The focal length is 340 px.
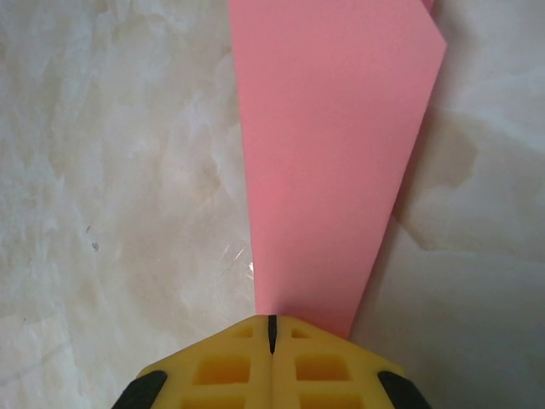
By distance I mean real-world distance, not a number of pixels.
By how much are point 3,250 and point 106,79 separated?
0.13 meters

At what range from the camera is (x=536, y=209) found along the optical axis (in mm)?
65

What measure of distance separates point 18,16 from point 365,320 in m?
0.26

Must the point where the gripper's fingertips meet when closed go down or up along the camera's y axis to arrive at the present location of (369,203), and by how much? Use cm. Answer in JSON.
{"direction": "up", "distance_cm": 3.7}

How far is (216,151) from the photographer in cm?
11.1

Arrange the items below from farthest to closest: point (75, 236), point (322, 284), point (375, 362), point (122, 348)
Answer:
point (75, 236)
point (122, 348)
point (322, 284)
point (375, 362)

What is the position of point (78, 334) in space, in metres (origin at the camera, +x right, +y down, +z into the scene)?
(-0.090, 0.059, 0.154)

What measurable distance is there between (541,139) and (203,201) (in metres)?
0.09

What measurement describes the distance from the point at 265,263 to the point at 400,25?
0.07m

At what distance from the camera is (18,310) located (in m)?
0.19

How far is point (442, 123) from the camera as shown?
0.07m

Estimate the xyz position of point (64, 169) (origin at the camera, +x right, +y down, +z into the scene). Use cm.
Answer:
(-10.4, -1.9, 16.5)

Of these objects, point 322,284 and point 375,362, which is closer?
point 375,362

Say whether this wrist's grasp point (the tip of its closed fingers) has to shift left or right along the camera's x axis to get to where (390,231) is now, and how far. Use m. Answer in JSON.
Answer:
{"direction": "right", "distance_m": 0.028}

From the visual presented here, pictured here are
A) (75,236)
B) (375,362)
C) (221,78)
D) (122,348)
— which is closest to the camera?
(375,362)

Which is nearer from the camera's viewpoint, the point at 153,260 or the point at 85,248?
the point at 153,260

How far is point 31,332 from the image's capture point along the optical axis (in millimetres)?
179

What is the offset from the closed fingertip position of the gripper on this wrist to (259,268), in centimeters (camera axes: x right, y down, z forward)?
(-0.5, -1.8, 0.5)

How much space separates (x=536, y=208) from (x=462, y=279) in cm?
2.0

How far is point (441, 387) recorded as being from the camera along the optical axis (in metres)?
0.07

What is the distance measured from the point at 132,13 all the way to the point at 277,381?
150 mm

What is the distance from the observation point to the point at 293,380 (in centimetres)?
6.1

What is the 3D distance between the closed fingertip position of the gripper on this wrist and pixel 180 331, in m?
0.04

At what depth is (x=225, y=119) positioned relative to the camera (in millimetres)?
110

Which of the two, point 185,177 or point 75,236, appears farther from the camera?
point 75,236

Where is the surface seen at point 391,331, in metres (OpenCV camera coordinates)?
(0.028, 0.030, 0.079)

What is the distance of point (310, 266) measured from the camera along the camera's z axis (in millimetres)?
90
